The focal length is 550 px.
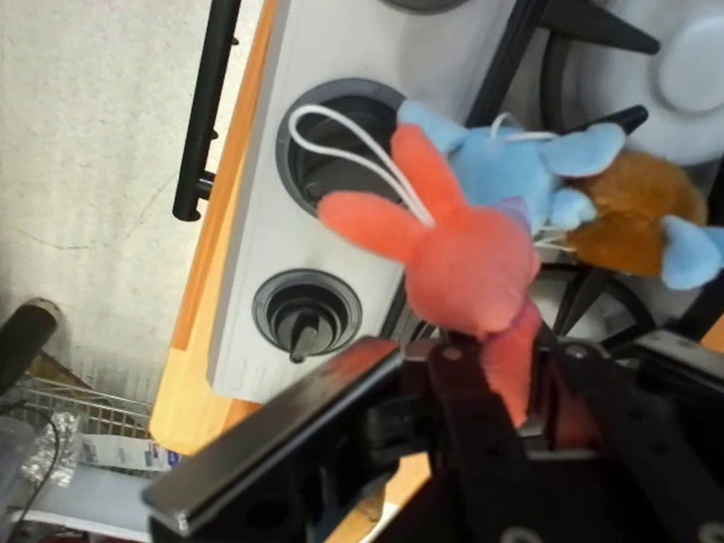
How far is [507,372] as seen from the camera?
5.32 inches

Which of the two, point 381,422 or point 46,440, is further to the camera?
point 46,440

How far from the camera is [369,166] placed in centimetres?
18.7

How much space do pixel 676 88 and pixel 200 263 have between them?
8.18 inches

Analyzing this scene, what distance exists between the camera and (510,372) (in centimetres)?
13.5

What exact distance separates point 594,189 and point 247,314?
161mm

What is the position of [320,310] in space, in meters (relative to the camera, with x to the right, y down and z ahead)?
(-0.018, 0.017, 0.247)

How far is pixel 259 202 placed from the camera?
0.738 ft

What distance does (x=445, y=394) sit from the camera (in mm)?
104

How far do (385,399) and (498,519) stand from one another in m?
0.05

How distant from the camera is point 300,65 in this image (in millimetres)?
190

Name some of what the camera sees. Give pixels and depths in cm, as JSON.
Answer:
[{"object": "blue plush", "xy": [505, 170], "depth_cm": 16.3}, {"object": "brown plush", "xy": [633, 211], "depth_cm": 16.5}, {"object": "pink bunny plush", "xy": [472, 264], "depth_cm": 14.0}]

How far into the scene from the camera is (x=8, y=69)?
30.61 inches

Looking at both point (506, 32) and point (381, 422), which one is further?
point (506, 32)

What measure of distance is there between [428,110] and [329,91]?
0.04 meters

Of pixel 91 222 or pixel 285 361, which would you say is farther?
pixel 91 222

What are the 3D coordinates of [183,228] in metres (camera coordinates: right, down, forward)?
(-0.280, -0.067, 0.896)

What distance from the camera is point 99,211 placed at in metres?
0.89
